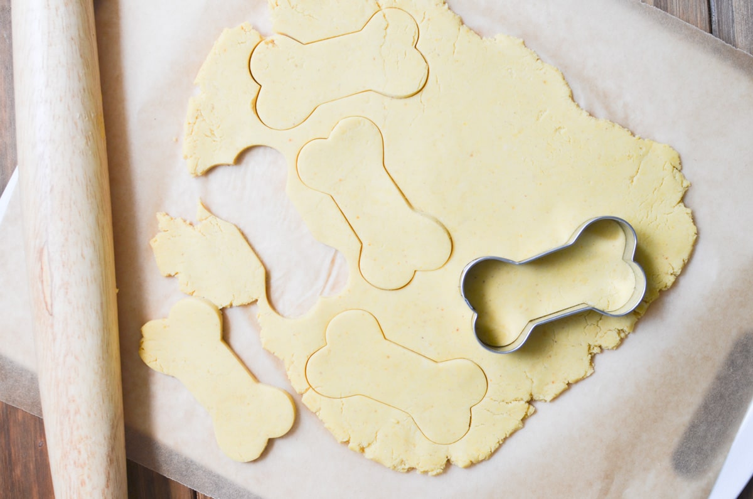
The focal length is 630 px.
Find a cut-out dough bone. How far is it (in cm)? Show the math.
Location: (553, 284)
Edge pixels: (474, 308), (630, 260)
Size in the image = √((630 − 474)² + (308 − 260)²) = 163 px
True size ≈ 7.9 cm
Distance = focal length × true size ÷ size in the image = 630 × 7.9 ÷ 163 = 30.5 cm
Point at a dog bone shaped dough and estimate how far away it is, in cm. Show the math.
Location: (396, 376)
Edge pixels: (322, 348), (470, 408)
Size in the image = √((470 − 322)² + (408 − 348)²) = 160 px
True size ≈ 7.7 cm
Distance = focal length × true size ÷ size in the image = 630 × 7.7 ÷ 160 = 30.3 cm
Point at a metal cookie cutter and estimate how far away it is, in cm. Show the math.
Location: (575, 308)
Edge pixels: (474, 322), (633, 260)
Size in the image = √((633 − 474)² + (322 − 260)²) = 171 px
True size ≈ 8.0 cm
Distance = focal length × true size ÷ size in the image = 630 × 8.0 ÷ 171 = 29.5 cm
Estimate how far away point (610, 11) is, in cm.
30.5
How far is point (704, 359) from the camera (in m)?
0.309
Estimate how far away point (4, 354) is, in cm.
31.2
